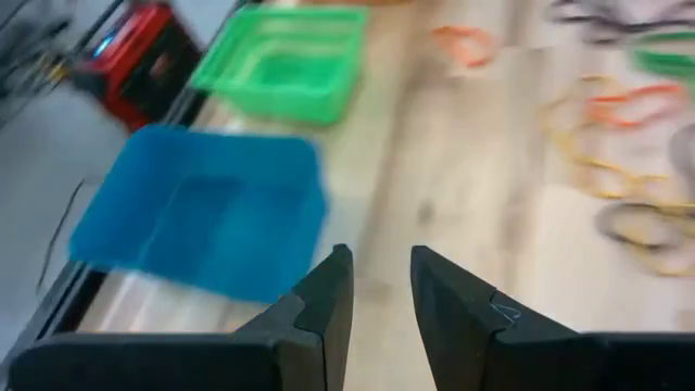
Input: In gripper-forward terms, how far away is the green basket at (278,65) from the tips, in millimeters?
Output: It's 341 millimeters.
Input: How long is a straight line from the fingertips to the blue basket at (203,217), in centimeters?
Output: Roughly 27 centimeters.
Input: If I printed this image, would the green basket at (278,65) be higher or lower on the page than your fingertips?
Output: The green basket at (278,65) is higher in the image.
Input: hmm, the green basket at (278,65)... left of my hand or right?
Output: Confirmed: left.
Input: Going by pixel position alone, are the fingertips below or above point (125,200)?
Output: The fingertips appear below point (125,200) in the picture.
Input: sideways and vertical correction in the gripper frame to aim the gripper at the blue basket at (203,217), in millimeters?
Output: Move 151 millimeters to the left and 76 millimeters down.
